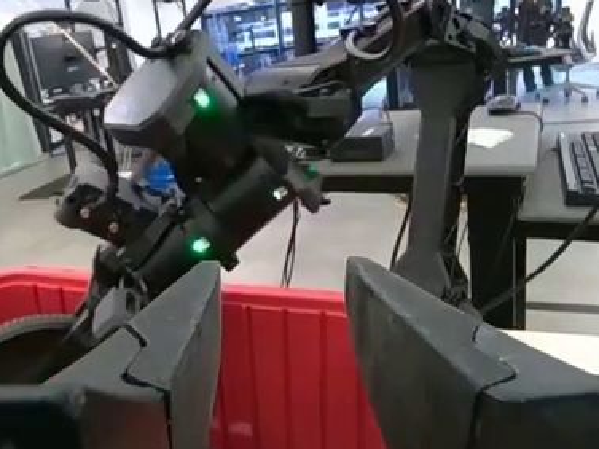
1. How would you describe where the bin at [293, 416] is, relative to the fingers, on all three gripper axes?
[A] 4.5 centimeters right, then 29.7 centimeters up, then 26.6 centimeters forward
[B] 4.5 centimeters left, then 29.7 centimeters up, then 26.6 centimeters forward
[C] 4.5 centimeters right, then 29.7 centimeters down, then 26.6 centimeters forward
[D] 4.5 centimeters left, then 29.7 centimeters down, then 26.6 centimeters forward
[C]
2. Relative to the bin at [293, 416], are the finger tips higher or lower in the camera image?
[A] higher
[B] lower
[A]
